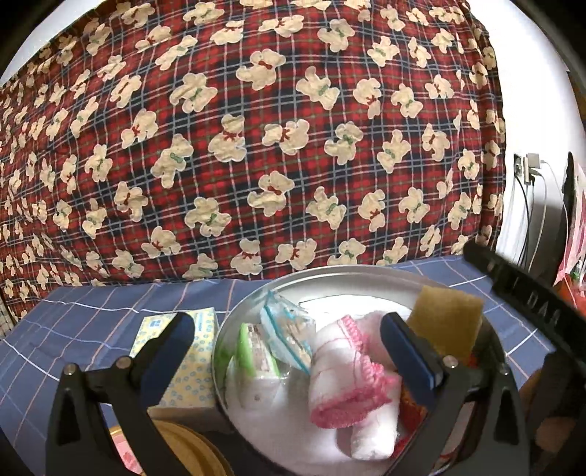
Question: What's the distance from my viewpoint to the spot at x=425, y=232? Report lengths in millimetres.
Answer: Approx. 411 millimetres

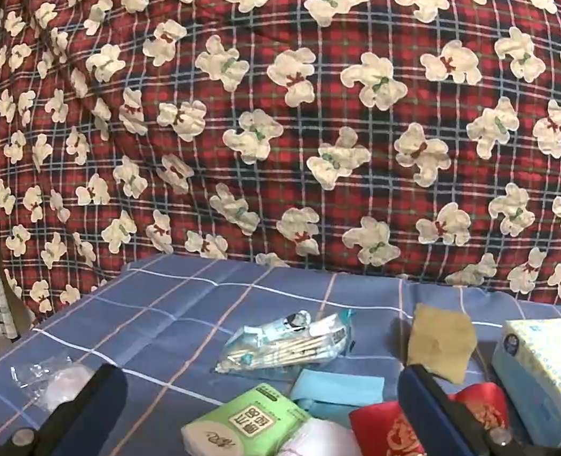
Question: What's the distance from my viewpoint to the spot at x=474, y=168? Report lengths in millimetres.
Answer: Approx. 349 millimetres

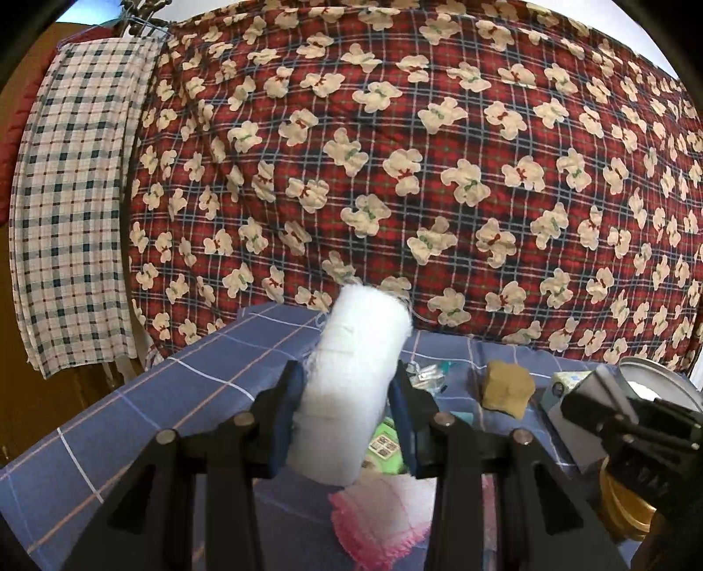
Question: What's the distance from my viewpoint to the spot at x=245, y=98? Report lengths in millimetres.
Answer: Approx. 394 millimetres

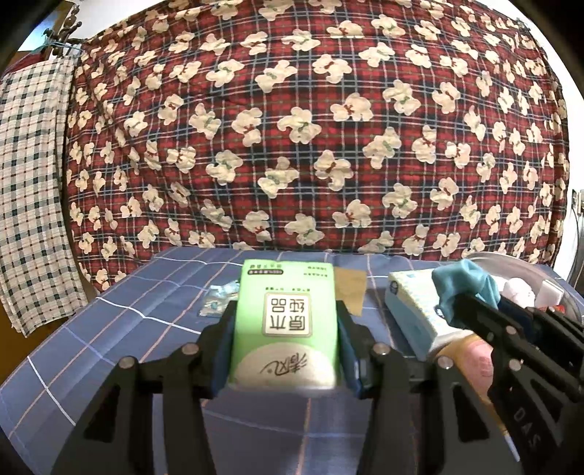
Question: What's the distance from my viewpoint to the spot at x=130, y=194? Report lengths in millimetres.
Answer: Approx. 507 millimetres

